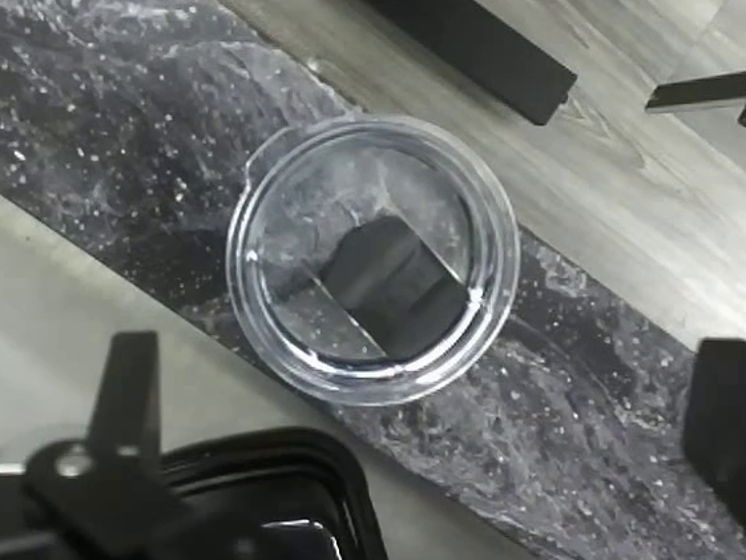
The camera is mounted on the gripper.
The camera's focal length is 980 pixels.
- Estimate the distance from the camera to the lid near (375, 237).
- 29.5 cm.
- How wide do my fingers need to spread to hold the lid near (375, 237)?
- 8.7 cm.
